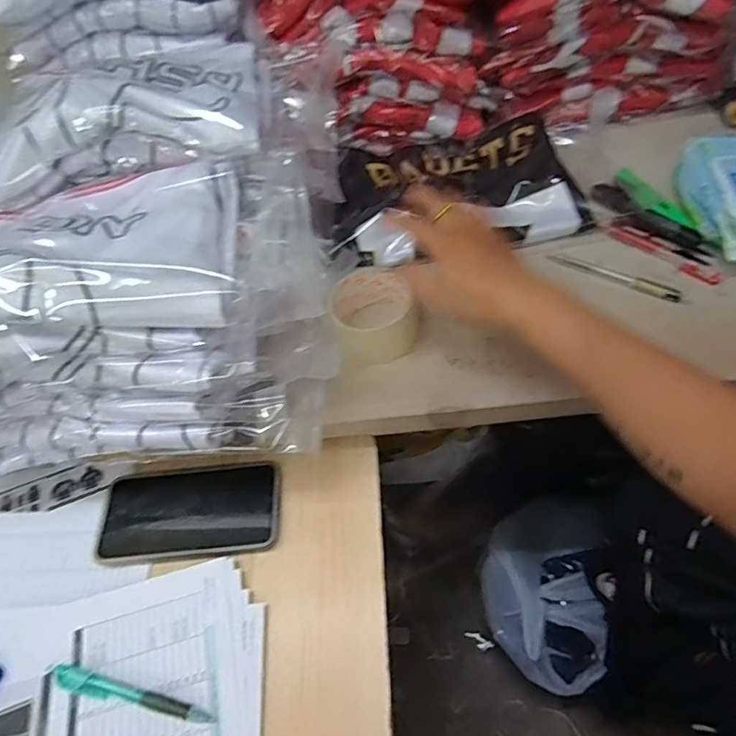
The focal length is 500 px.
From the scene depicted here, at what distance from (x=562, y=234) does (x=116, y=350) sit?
1.431 ft

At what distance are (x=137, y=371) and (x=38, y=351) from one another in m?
0.065

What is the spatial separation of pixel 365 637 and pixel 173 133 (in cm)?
45.0

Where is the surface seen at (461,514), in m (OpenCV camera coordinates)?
(0.189, 0.296, 1.000)

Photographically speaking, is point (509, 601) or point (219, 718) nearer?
point (219, 718)

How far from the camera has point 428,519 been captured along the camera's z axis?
39.32 inches

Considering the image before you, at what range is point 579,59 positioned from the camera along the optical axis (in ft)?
1.892

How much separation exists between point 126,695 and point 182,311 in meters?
0.301

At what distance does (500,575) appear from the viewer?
0.788m

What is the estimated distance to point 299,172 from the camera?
1.514 ft

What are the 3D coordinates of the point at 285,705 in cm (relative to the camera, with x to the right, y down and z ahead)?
(-6.2, 26.0, 38.9)

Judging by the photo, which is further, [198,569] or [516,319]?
[198,569]

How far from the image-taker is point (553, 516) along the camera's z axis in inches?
34.34

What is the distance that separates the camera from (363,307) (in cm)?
52.9

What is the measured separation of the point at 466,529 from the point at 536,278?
2.466 feet

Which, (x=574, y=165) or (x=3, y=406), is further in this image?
(x=574, y=165)

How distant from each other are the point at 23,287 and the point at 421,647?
91.9 centimetres

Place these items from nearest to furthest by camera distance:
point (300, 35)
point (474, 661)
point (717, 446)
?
point (717, 446) < point (300, 35) < point (474, 661)

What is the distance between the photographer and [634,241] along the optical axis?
508 millimetres

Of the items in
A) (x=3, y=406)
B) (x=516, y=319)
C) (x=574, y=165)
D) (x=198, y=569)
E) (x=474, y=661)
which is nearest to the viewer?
(x=516, y=319)

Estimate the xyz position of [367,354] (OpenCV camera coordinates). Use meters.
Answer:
(0.001, -0.013, 0.498)

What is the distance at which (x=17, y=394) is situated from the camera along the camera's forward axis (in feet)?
1.310

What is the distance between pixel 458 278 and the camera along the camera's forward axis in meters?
0.397
